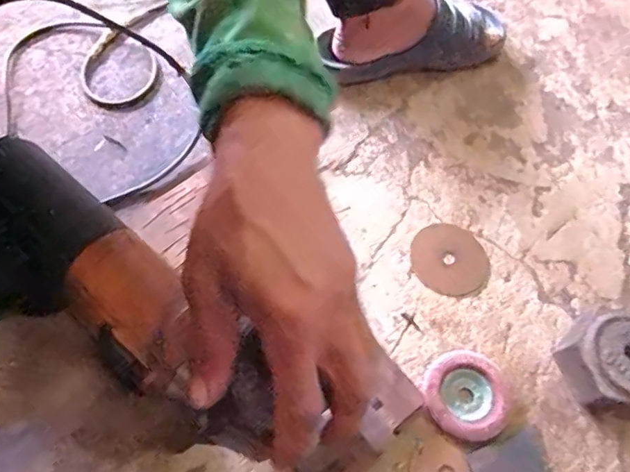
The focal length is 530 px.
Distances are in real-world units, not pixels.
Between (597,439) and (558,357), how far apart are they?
82 mm

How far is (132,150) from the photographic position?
639mm

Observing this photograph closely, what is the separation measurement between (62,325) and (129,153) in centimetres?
37.3

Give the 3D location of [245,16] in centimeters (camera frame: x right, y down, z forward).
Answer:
(-3.5, -10.9, 26.0)

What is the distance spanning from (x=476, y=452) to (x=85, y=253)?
403 millimetres

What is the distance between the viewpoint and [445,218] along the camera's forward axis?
24.94 inches

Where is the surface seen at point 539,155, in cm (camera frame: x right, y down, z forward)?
(28.1, -10.2, 68.2)

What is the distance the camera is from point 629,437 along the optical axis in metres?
0.532

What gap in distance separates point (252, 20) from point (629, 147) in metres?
0.613

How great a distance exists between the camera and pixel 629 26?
0.788 m

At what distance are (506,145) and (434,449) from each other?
385mm

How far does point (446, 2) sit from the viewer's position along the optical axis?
27.39 inches

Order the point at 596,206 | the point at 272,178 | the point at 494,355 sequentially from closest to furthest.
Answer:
the point at 272,178, the point at 494,355, the point at 596,206

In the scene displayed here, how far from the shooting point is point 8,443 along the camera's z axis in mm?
485

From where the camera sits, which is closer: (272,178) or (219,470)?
(272,178)

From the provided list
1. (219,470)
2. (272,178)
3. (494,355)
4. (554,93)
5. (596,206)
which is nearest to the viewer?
(272,178)

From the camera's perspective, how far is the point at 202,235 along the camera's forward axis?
9.73 inches

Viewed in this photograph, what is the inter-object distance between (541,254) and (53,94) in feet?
2.054

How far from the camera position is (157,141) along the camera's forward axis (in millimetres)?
641

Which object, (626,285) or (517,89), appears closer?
(626,285)

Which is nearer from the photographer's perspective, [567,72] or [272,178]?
[272,178]

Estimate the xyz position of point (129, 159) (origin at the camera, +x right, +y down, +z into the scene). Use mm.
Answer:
(-227, -94, 636)

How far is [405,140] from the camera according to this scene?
2.244 ft
